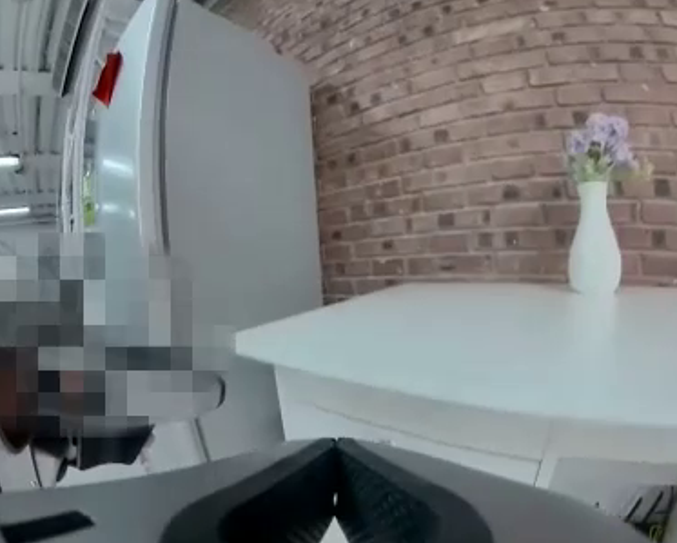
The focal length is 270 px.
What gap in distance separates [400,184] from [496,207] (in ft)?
0.93

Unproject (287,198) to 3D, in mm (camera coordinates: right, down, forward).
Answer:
(-148, -215, 798)

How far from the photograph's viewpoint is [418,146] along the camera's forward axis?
2.491 feet

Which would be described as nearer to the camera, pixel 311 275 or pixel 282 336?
pixel 282 336

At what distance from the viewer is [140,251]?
0.46m

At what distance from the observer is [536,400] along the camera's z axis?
12.7 centimetres

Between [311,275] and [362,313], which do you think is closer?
[362,313]

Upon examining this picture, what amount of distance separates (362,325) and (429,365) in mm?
150

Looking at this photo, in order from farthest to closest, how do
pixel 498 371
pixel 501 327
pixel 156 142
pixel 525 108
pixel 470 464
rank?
pixel 525 108 > pixel 156 142 > pixel 501 327 > pixel 470 464 > pixel 498 371

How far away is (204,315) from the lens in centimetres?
55.3

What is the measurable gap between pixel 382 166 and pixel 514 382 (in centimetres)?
78.7

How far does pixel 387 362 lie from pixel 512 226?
61.2cm

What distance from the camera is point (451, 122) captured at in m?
0.70

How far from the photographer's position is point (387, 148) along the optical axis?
0.81m

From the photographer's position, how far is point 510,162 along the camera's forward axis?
620 mm

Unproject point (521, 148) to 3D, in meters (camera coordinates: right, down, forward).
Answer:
(0.457, -0.324, 0.601)

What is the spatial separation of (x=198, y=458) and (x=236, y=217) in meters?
0.57

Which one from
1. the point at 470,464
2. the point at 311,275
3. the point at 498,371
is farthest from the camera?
the point at 311,275

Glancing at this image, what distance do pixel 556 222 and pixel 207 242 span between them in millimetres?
815

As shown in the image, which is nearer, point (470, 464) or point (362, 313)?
point (470, 464)

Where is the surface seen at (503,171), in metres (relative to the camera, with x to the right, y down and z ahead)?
(0.418, -0.265, 0.633)

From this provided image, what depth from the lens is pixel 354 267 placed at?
0.92 m

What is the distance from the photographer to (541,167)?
1.893ft
